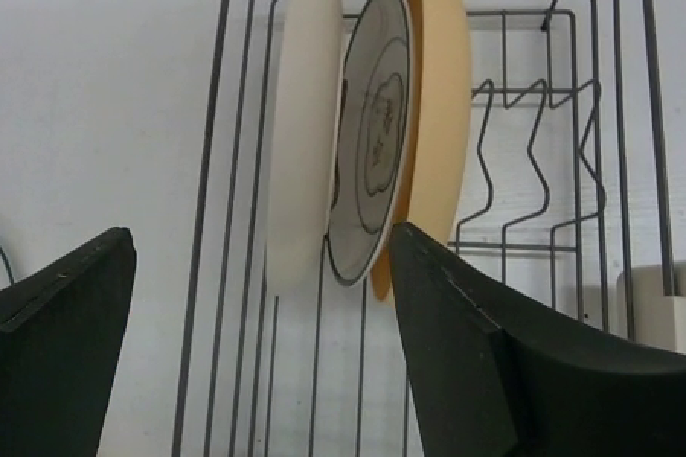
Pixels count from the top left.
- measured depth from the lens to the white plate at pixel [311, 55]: 274 mm
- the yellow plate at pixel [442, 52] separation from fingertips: 147 mm
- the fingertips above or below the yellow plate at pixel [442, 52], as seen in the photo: below
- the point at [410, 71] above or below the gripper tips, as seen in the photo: above
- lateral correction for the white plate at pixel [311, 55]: right
